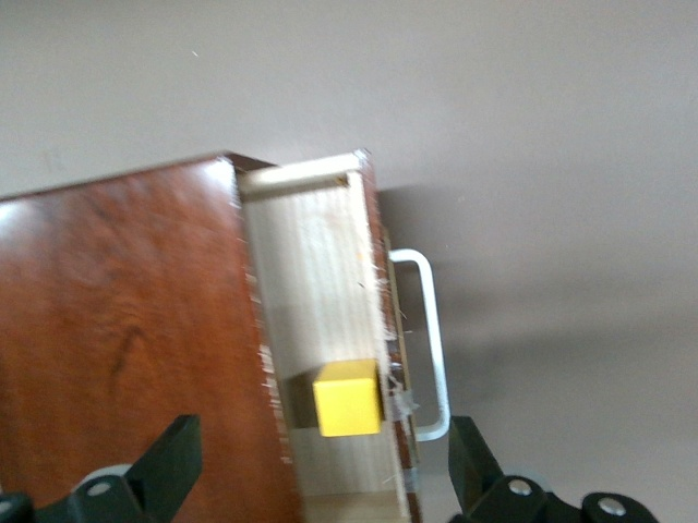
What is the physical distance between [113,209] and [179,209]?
0.052m

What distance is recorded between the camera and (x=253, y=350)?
12.14 inches

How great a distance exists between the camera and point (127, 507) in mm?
99

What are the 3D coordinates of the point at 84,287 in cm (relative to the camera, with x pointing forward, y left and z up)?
(32.0, 20.5, -1.6)

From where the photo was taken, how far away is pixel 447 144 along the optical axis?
1.525ft

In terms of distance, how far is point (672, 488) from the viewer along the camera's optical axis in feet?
1.591

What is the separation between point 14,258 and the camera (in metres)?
0.325

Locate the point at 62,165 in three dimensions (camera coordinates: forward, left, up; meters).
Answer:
(0.533, 0.369, 0.129)

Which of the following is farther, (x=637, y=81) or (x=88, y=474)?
(x=637, y=81)

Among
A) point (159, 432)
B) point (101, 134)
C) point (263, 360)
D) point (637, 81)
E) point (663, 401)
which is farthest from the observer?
point (101, 134)

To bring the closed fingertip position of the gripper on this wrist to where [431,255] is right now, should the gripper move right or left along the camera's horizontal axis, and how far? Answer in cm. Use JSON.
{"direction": "right", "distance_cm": 10.1}

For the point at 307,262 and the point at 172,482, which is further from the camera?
the point at 307,262

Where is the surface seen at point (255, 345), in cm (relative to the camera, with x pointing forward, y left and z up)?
(30.7, 7.0, -5.8)

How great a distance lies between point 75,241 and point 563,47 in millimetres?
491

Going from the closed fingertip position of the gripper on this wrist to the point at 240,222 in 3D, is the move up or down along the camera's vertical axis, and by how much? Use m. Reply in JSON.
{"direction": "up", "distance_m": 0.093}

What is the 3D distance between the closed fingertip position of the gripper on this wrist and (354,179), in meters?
0.184

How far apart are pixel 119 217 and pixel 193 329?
0.324 feet

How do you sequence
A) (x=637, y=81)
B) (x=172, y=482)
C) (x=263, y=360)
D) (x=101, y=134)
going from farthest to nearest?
(x=101, y=134) → (x=637, y=81) → (x=263, y=360) → (x=172, y=482)

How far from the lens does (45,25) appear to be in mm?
509

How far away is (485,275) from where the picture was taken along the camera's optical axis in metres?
0.480

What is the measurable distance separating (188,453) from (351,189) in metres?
0.220

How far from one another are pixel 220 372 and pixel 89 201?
159mm

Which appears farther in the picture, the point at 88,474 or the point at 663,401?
the point at 663,401

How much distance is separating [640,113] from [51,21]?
0.680 m

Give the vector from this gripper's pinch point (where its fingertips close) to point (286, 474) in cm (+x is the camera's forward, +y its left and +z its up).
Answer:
(15.6, 4.0, -9.7)

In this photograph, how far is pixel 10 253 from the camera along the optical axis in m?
0.325

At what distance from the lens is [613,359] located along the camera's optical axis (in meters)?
0.473
